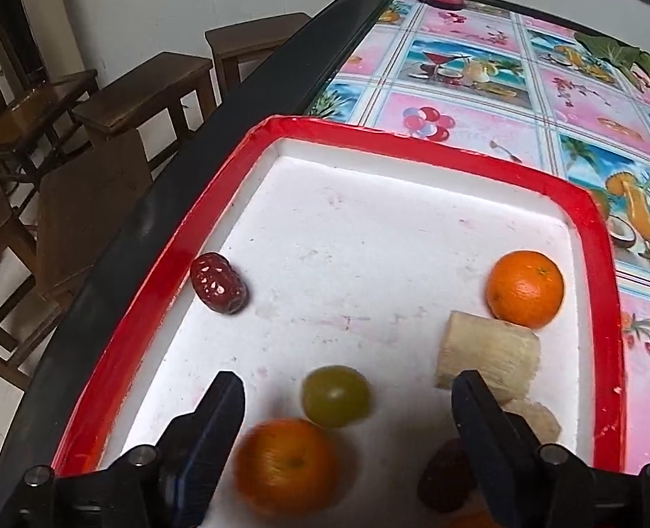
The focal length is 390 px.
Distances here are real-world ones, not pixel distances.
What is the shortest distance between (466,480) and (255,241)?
15.2 centimetres

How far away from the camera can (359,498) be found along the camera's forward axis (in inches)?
5.03

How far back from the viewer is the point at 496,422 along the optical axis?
82 millimetres

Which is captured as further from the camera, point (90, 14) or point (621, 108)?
point (90, 14)

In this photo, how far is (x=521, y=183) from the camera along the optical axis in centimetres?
20.2

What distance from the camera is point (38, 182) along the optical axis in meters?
0.908

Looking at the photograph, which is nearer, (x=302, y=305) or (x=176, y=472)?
(x=176, y=472)

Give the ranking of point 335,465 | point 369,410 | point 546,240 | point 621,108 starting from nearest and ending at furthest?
point 335,465 → point 369,410 → point 546,240 → point 621,108

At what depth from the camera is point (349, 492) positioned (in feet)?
0.425

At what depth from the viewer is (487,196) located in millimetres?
215

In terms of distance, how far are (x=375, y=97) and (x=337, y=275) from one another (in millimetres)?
178

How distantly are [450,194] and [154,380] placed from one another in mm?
189

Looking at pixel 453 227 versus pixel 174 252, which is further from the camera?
pixel 453 227

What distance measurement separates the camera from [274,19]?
1.180 meters

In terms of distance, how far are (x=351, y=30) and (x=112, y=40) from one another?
1626 millimetres

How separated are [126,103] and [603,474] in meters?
1.107

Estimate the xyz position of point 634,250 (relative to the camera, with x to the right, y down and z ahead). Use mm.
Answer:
(205, -11, 198)

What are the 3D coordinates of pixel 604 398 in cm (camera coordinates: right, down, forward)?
(12.0, 5.8, 12.9)

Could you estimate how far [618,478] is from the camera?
0.196 feet

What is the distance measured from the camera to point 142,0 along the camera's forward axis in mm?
1221

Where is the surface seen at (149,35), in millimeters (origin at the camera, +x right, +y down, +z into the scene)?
(-777, -998, 1362)

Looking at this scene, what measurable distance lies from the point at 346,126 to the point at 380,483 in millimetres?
187

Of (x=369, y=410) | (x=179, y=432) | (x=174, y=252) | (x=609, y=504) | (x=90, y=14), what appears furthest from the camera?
(x=90, y=14)
